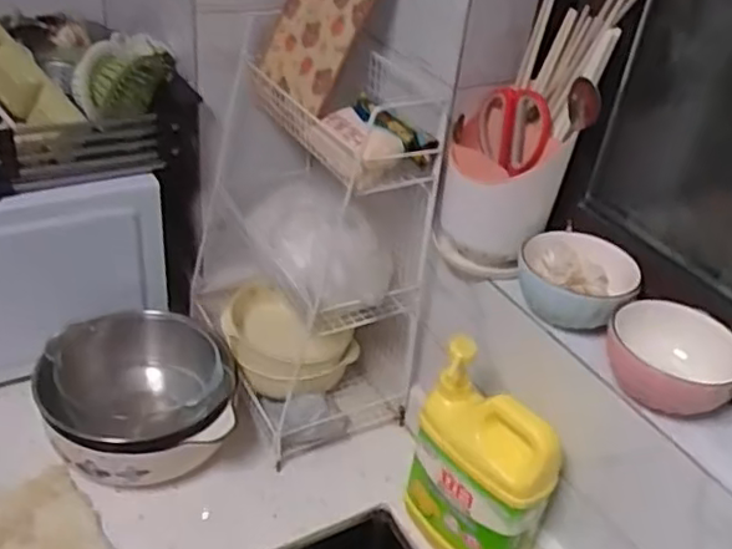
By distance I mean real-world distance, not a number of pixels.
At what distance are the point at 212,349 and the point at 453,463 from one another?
1.204 ft

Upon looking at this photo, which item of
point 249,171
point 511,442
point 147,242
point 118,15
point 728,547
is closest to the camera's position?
point 728,547

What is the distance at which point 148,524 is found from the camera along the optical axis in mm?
840

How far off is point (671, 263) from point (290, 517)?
49.2 centimetres

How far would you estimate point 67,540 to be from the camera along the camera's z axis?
2.634ft

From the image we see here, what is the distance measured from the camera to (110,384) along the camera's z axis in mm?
979

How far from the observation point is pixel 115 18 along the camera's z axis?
1323 millimetres

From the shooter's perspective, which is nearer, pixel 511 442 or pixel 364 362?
pixel 511 442

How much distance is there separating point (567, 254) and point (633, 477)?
265 mm

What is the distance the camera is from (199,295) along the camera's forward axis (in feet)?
3.56

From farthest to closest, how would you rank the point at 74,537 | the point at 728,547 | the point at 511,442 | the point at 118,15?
the point at 118,15
the point at 74,537
the point at 511,442
the point at 728,547

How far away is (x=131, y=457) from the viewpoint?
813 mm

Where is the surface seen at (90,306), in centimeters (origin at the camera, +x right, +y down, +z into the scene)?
(-34.6, 4.1, 96.1)

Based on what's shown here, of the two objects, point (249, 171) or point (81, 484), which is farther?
point (249, 171)

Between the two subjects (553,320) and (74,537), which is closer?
(553,320)

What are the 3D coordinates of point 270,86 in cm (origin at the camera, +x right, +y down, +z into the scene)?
(-11.1, -22.0, 89.7)

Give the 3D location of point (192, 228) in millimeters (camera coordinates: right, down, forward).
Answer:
(-240, -64, 1059)

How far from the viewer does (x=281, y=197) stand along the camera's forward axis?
3.173 ft

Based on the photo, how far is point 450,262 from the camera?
830mm

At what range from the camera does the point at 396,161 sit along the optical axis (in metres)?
0.78

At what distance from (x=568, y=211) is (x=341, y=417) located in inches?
14.65

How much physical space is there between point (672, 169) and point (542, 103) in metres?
0.39

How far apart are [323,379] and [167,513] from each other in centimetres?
24.2
